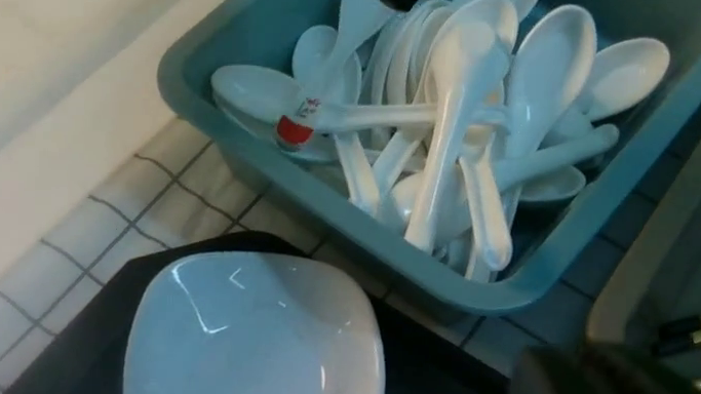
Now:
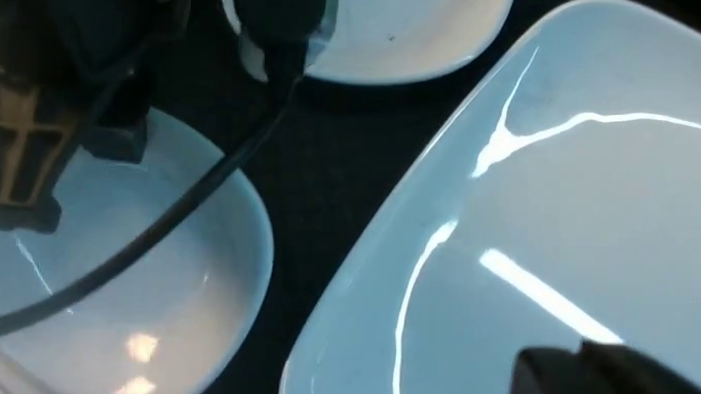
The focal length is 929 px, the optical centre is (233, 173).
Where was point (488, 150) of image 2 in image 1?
out of view
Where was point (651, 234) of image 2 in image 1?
out of view
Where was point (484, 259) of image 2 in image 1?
out of view
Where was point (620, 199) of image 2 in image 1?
out of view
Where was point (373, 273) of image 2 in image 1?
out of view
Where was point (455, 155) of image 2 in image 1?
out of view
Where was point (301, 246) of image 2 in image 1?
out of view
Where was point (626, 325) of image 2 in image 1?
out of view
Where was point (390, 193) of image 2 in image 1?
out of view
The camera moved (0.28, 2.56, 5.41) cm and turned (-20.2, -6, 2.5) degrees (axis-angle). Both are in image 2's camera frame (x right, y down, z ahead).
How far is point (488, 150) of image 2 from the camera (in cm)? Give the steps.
In image 1: out of view, so can't triangulate
Depth by eye: about 39.3 cm
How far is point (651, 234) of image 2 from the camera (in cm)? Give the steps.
In image 1: out of view, so can't triangulate
Depth by eye: about 37.3 cm
